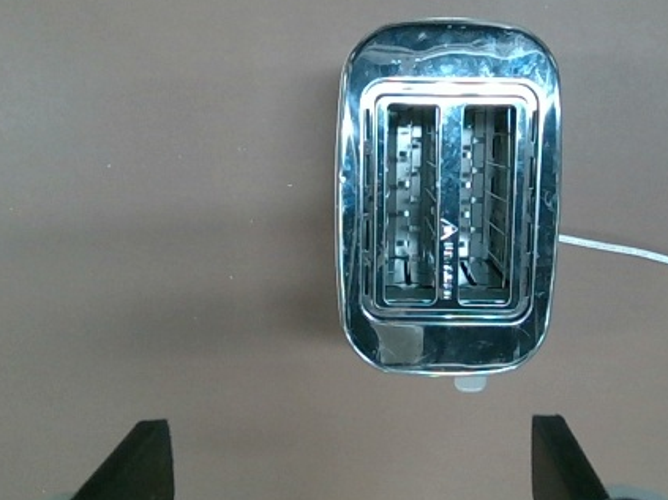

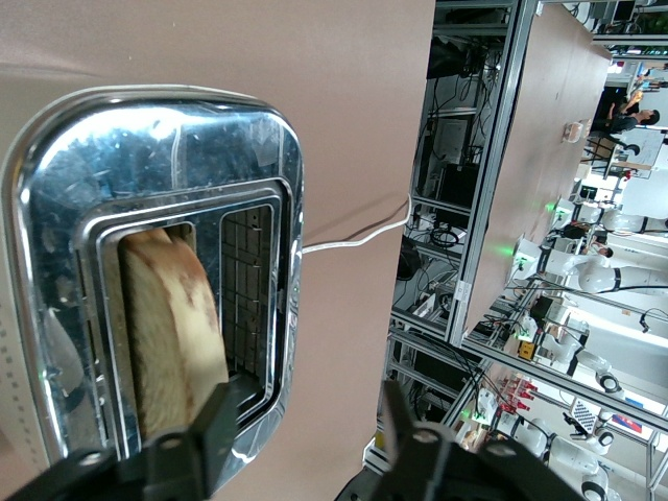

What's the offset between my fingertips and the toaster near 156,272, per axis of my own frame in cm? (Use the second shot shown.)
Left: 6.0 centimetres, up: 5.2 centimetres and forward: 0.3 centimetres
